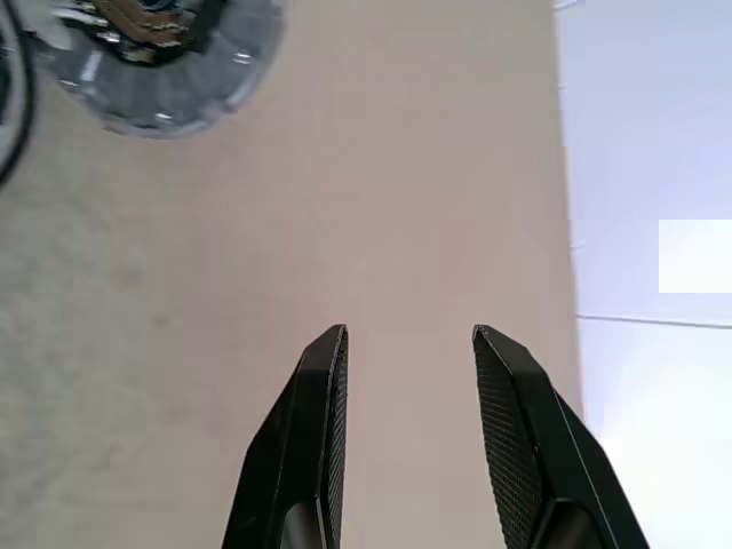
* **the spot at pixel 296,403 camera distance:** 2.9 inches
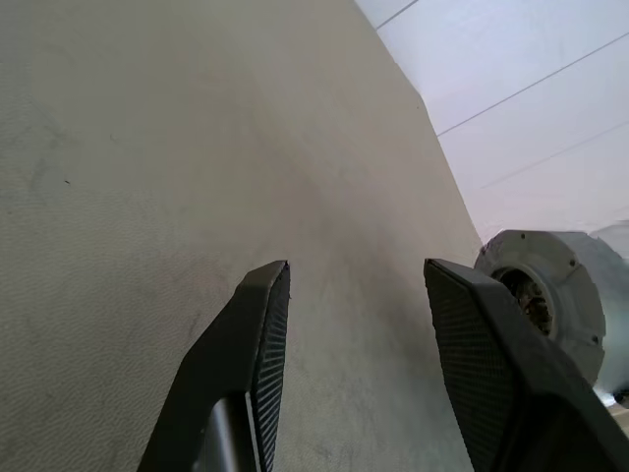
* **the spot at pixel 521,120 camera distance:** 31.5 inches
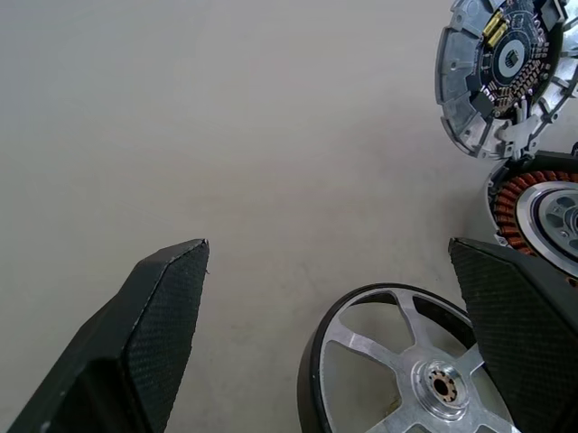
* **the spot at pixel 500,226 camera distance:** 5.6 inches
